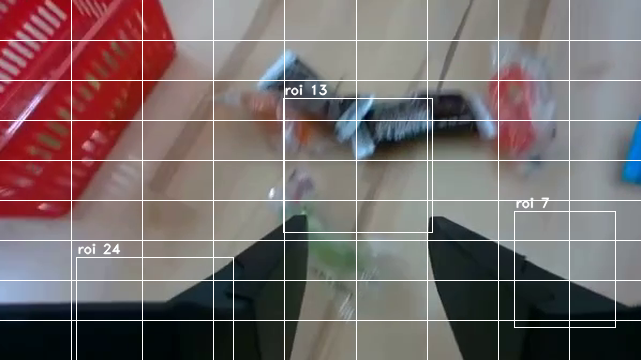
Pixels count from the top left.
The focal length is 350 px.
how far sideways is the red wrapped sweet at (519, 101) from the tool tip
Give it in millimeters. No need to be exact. The left/right displacement of the red wrapped sweet at (519, 101) relative to the tool tip is 81 millimeters to the right.
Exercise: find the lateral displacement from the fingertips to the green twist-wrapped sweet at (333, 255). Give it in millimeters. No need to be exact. The side-to-side move that centers the gripper on the green twist-wrapped sweet at (333, 255) is 12 millimeters to the left.
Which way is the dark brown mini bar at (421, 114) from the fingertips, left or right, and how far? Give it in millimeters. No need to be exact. The arm's lateral step to align the jaws with the dark brown mini bar at (421, 114) is 32 millimeters to the right.
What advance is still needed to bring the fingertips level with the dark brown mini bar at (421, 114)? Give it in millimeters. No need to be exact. The fingertips would come level with the dark brown mini bar at (421, 114) after a forward move of 76 millimeters.
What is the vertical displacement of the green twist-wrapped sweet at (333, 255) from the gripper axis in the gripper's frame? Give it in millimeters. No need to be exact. The gripper's vertical error to the green twist-wrapped sweet at (333, 255), expressed in its own frame, is 39 millimeters down.
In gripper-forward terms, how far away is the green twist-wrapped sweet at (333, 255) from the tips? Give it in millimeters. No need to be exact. The remaining forward travel before the fingers are even with the green twist-wrapped sweet at (333, 255) is 45 millimeters.
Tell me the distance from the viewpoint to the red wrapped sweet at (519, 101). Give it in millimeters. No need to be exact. Judging by eye, the red wrapped sweet at (519, 101) is 174 millimeters from the camera.
